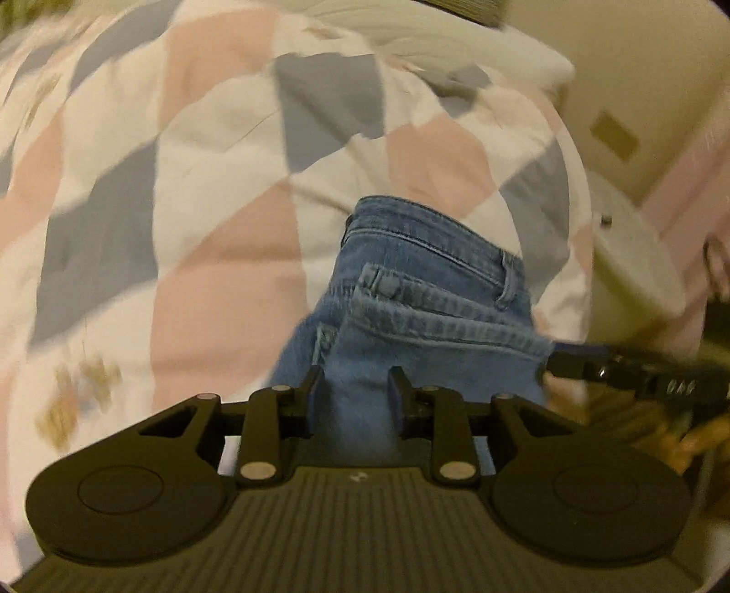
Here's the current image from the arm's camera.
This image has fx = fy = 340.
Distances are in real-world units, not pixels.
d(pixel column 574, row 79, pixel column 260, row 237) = 91.6 cm
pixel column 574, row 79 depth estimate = 63.6 cm
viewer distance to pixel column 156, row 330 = 19.6 cm
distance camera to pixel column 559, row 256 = 31.4 cm
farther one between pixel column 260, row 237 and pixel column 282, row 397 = Pixel column 260, row 237
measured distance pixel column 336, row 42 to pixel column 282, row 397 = 37.2 cm
